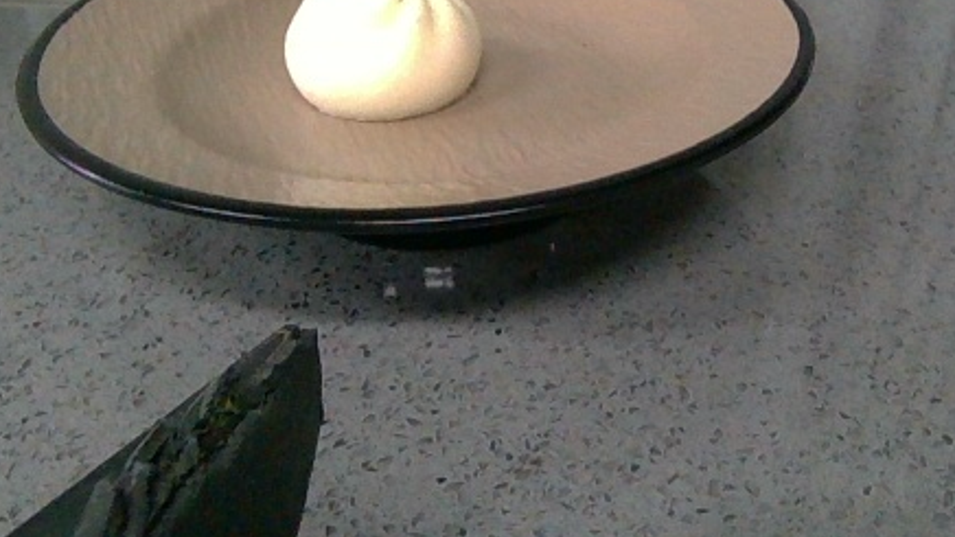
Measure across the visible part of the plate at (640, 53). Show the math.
Actual span ≈ 20.2 cm
Edges: (20, 74), (809, 74)
Span in pixels = 809 − 20 = 789 px
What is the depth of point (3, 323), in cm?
21.3
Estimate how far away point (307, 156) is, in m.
0.243
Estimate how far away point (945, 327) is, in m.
0.218
